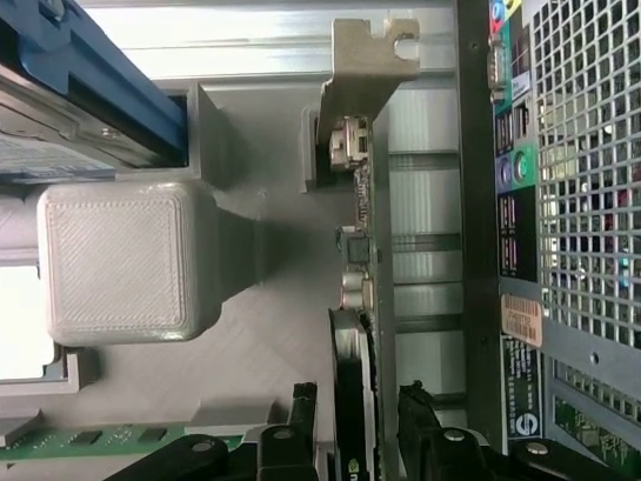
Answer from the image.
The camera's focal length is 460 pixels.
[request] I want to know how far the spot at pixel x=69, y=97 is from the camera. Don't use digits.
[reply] Eleven centimetres
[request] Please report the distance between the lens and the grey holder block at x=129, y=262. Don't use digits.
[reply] Eight centimetres
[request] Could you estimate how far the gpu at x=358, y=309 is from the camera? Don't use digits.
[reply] Fifteen centimetres
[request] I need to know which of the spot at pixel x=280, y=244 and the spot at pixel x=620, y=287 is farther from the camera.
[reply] The spot at pixel x=280, y=244
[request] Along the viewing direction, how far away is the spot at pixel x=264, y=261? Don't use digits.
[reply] Twenty-two centimetres
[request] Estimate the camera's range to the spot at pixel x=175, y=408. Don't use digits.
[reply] Twenty-two centimetres
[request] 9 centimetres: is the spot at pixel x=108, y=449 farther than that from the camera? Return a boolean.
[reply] True
